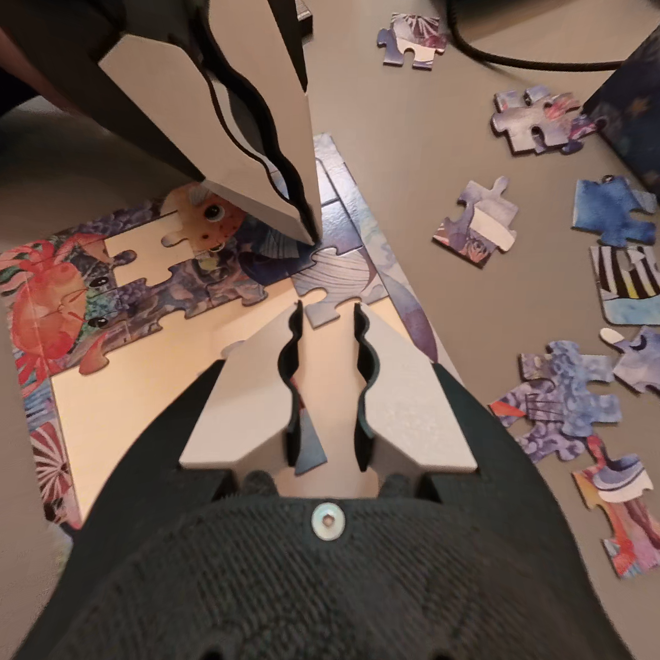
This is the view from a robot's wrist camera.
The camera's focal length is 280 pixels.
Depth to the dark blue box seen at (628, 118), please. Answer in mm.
164 mm.

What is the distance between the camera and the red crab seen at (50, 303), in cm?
16 cm.

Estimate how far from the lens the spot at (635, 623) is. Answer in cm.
12 cm.

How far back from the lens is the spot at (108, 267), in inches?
6 in.

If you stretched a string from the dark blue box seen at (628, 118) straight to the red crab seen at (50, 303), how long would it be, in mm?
356 mm.

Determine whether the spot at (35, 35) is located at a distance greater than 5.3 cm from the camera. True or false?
True.

